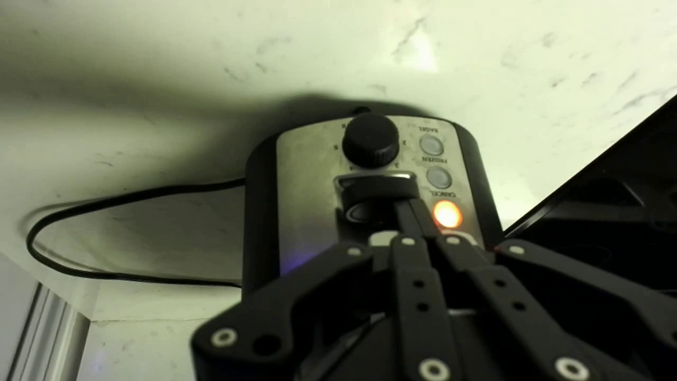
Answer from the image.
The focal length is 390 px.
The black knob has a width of 2.8 centimeters.
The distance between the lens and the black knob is 19.4 centimeters.
